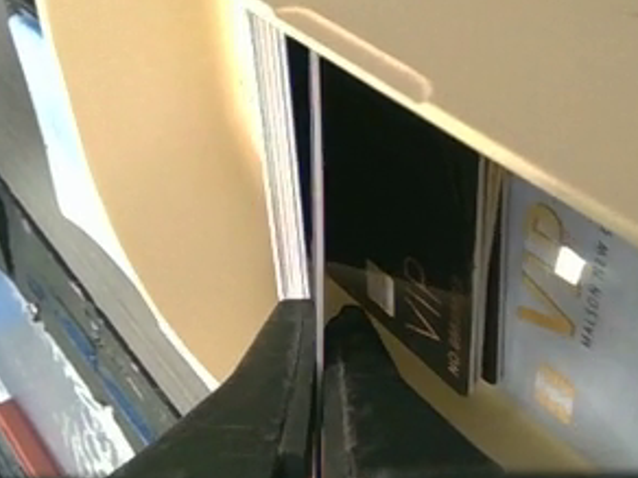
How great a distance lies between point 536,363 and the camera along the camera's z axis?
0.162 metres

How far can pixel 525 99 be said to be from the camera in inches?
3.44

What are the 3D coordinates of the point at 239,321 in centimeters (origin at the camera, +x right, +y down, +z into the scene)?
(-1.7, 1.8, 20.8)

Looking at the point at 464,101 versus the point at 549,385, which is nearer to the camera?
the point at 464,101

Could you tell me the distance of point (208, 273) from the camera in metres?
0.207

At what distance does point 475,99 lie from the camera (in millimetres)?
88

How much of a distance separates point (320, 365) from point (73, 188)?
0.837 ft

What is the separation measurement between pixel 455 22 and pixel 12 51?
315 millimetres

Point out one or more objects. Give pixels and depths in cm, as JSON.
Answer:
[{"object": "credit cards", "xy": [394, 221], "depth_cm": 16.9}]

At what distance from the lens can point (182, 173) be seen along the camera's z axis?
0.200m

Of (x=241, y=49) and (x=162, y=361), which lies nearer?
(x=241, y=49)

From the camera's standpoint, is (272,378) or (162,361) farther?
(162,361)

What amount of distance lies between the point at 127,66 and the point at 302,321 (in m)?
0.078

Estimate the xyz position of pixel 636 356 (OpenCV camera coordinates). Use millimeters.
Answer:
(48, 18, 141)

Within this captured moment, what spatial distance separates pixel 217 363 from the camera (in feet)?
0.669

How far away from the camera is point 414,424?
95 millimetres

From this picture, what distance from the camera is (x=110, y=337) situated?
1.527ft

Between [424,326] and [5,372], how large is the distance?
2.635 feet
